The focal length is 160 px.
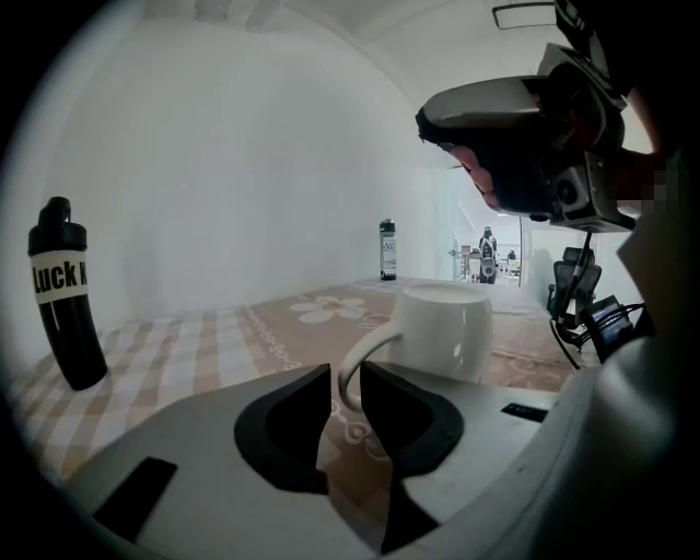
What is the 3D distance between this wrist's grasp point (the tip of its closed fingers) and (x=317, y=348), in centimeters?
11.9

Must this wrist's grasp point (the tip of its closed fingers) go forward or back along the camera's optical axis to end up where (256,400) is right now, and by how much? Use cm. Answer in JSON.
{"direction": "back", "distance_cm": 5.8}

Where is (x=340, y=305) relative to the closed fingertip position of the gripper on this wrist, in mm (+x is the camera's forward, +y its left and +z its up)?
(275, 29, -10)

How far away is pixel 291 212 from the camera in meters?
0.466

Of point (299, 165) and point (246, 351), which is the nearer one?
point (246, 351)

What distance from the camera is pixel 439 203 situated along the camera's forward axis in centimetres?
137.4

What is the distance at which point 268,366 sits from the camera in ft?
0.545

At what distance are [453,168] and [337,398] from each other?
2741 millimetres

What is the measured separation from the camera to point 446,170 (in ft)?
5.213

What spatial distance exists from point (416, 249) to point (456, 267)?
1047 millimetres

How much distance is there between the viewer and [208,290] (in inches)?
12.86

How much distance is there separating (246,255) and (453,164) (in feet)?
8.811

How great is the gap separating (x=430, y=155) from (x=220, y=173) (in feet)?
5.507

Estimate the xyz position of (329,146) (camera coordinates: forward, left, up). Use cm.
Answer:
(53.2, 7.7, 51.5)

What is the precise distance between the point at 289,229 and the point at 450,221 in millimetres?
1805

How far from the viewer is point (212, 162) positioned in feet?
0.952

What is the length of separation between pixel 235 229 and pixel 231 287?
0.487 ft

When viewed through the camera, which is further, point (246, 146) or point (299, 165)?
point (299, 165)

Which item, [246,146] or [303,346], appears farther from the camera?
[246,146]

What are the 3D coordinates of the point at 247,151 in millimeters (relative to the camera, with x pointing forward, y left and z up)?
(345, 282, 355)

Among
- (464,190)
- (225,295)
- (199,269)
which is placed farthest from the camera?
(464,190)

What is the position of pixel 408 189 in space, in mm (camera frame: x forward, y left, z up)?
(960, -382, 581)

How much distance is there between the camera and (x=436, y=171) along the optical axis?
1344 millimetres

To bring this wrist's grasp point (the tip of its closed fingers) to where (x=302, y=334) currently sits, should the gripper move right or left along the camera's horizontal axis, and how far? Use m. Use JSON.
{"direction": "left", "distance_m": 0.083}

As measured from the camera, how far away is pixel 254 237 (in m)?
0.399

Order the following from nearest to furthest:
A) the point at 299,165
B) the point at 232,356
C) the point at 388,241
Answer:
the point at 232,356 → the point at 299,165 → the point at 388,241

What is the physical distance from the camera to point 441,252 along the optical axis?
1.468 meters
